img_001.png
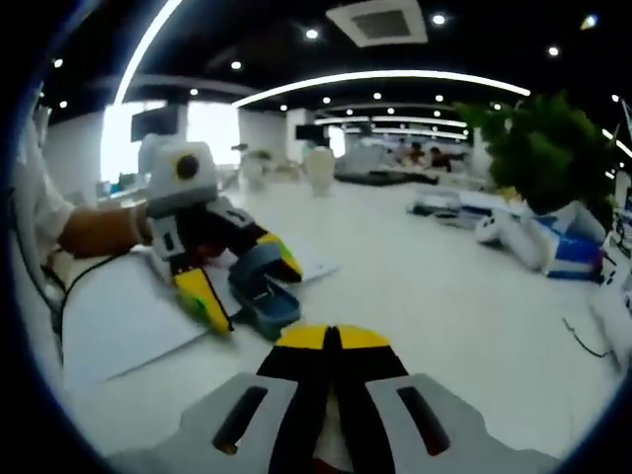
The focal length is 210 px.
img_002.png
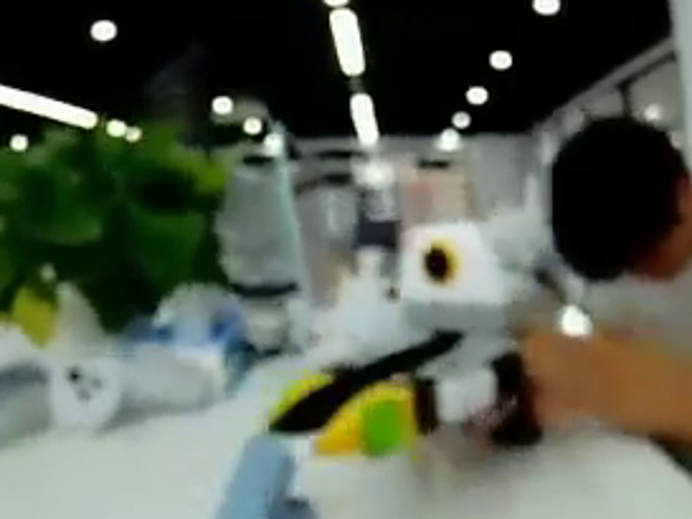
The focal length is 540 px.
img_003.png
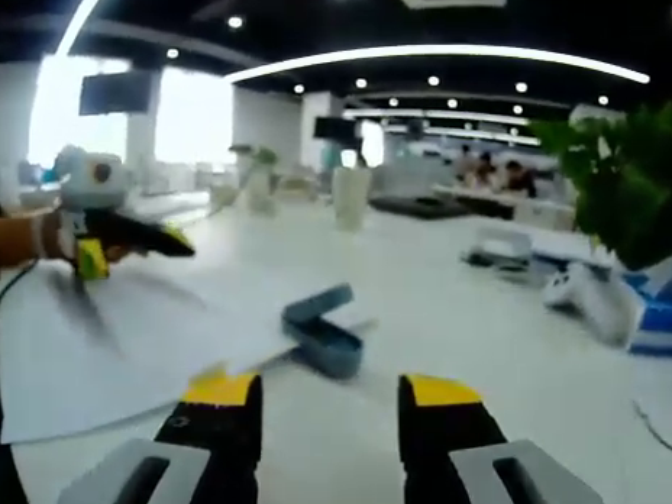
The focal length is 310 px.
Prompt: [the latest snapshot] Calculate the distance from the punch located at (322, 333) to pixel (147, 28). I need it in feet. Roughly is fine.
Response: About 15 ft.

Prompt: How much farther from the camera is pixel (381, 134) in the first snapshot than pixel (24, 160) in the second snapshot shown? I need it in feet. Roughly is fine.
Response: 15 ft.

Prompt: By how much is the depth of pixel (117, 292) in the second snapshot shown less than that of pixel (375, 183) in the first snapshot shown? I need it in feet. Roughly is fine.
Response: 1 ft.

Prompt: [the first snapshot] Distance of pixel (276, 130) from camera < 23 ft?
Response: Yes.

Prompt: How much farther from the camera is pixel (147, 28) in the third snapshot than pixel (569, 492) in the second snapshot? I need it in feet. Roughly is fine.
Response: 8 ft.

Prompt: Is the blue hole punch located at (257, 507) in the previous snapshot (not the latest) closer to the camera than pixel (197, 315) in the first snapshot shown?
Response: No.

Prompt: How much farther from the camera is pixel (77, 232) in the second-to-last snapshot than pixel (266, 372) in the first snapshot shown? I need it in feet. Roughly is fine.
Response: 1 ft.

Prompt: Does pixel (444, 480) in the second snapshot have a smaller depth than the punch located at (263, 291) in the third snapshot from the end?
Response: No.

